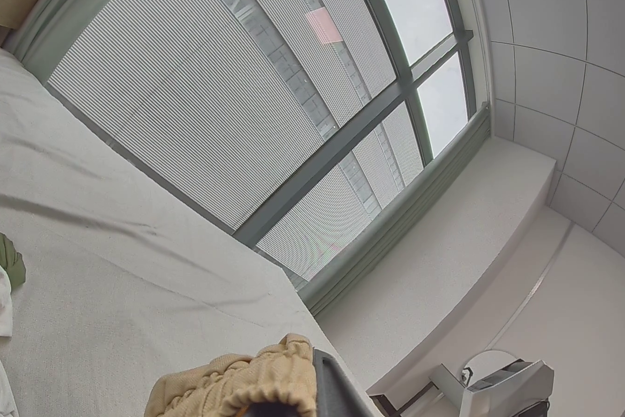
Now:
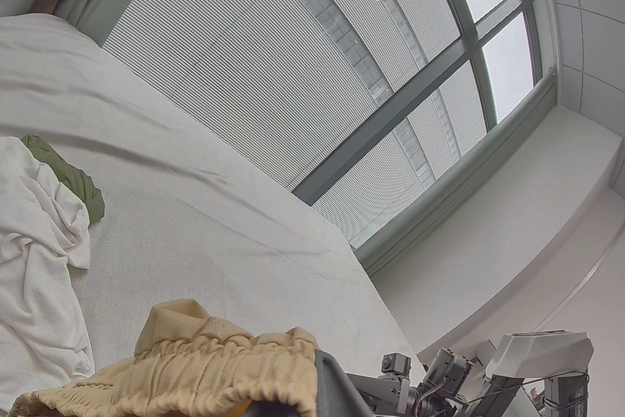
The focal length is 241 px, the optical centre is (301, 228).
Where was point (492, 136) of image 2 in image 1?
[431, 169]
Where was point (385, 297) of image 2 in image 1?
[331, 335]
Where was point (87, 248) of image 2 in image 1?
[9, 315]
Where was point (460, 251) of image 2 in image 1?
[404, 282]
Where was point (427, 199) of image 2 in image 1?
[368, 235]
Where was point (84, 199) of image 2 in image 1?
[5, 266]
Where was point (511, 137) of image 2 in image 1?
[448, 169]
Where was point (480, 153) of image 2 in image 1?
[420, 185]
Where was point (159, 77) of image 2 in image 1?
[99, 119]
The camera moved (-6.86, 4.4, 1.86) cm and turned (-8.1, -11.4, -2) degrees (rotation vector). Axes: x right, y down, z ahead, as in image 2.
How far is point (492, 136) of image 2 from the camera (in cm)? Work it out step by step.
Match in image 1: (431, 169)
Lens distortion: too large to triangulate
Depth ≈ 156.6 cm
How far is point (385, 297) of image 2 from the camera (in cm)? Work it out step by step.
Match in image 1: (331, 335)
Lens distortion: small
Corrected for the turn = (331, 335) rotated by (8.1, 11.4, 2) degrees = (376, 302)
Disparity in x = 376 - 385 = -9 px, too small to triangulate
Depth ≈ 195.9 cm
